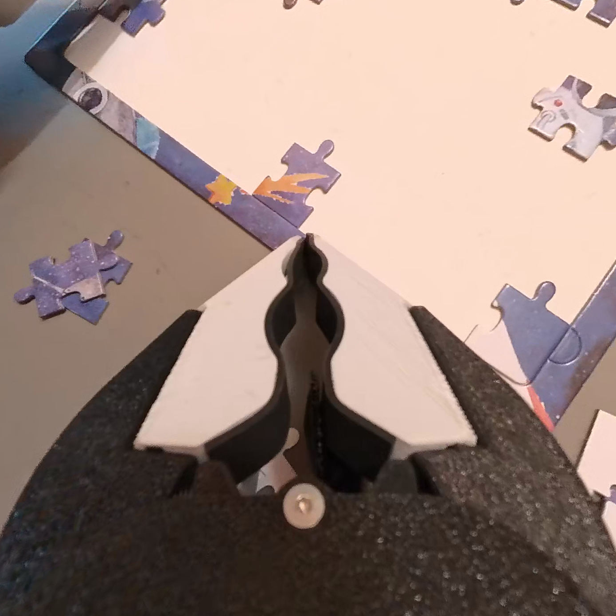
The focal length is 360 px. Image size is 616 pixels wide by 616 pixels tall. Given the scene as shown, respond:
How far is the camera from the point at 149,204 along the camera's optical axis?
16.4 cm

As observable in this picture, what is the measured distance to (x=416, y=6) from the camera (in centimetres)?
15.9

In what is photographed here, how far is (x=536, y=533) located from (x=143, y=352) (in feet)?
0.26

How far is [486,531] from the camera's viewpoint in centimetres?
5.2

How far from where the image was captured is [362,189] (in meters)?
0.15

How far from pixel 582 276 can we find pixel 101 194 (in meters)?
0.21

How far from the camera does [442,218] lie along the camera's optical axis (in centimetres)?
14.9

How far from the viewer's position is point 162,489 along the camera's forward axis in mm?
60

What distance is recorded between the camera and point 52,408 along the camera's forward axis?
0.16m

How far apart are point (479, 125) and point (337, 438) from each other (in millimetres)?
149

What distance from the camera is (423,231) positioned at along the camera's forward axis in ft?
0.49

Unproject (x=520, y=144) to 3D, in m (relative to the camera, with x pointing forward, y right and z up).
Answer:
(0.148, 0.092, 0.072)

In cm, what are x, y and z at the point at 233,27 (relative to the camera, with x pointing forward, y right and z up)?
(16.8, -3.8, 14.3)

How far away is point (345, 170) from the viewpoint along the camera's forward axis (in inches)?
6.13

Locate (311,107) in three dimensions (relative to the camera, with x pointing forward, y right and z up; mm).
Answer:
(160, 2, 95)

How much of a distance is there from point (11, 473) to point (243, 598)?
165mm

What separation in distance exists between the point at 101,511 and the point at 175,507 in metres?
0.01

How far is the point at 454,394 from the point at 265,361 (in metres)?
0.04
